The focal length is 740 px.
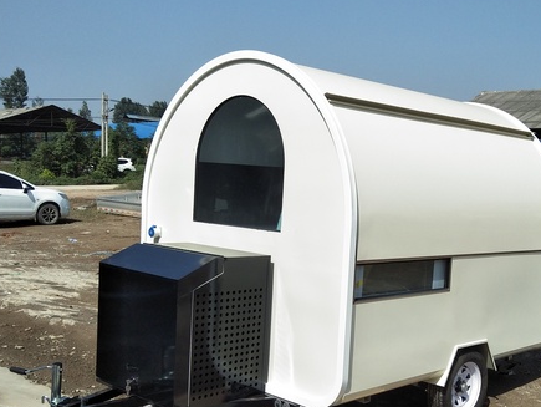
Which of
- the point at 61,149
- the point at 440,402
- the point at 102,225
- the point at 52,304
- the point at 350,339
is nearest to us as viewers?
the point at 350,339

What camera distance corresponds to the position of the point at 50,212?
2145cm

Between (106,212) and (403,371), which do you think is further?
(106,212)

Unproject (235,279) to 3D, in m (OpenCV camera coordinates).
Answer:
(-0.22, 0.49, 4.83)

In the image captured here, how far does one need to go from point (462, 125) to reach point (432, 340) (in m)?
1.77

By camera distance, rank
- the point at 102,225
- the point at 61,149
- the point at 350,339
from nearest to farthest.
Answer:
the point at 350,339 < the point at 102,225 < the point at 61,149

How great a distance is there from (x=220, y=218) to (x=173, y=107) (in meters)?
1.07

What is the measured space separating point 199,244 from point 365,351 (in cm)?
159

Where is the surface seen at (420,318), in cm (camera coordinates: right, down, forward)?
(110, 83, 530)

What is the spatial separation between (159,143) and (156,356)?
2.03 meters

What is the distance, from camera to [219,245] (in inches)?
219

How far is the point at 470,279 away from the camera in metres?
5.73

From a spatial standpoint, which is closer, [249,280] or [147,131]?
[249,280]

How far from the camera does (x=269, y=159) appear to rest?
5.20 m

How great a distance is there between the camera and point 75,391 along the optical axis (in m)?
6.79

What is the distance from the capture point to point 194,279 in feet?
15.3

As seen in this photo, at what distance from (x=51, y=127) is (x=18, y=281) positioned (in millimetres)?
37970

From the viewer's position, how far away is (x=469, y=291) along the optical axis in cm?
573

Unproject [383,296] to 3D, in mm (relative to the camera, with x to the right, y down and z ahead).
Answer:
(769, 635, 4977)

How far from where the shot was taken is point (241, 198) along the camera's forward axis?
540cm

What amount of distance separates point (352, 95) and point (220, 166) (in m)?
1.20

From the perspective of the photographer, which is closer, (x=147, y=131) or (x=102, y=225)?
(x=102, y=225)

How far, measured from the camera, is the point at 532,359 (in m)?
8.16
